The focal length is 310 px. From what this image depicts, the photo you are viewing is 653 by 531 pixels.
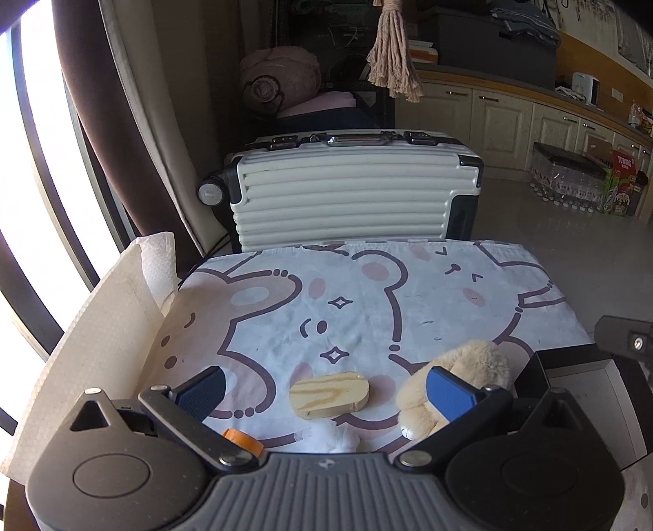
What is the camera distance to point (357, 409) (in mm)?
339

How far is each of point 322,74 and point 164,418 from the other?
1.337 m

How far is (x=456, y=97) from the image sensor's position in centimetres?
104.4

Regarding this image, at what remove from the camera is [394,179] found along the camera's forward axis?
508mm

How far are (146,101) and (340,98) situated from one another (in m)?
0.468

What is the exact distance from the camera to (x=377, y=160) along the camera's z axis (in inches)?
19.11

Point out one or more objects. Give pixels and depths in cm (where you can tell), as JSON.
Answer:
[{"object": "orange roll", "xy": [244, 440]}, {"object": "paper towel sheet", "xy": [98, 339], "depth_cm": 31.6}, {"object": "oval wooden block", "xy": [331, 394], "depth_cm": 34.0}, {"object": "white suitcase", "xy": [347, 192], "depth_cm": 52.6}, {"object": "cream plush toy", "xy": [461, 368]}, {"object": "bear-print tablecloth", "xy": [367, 302], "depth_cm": 47.5}]

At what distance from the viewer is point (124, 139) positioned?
36.4 centimetres

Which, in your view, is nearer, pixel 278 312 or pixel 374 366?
pixel 374 366

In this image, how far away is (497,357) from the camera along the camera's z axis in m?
0.300

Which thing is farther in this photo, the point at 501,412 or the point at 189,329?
the point at 189,329

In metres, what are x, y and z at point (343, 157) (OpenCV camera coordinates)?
(0.031, -0.243, 0.482)

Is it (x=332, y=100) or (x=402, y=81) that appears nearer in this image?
(x=402, y=81)

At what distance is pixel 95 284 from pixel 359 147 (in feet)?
1.781

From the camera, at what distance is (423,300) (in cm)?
47.0

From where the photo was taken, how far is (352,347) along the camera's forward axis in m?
0.413

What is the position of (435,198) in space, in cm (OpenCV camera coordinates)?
(20.8, -19.0, 53.0)

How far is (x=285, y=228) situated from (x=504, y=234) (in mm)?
799
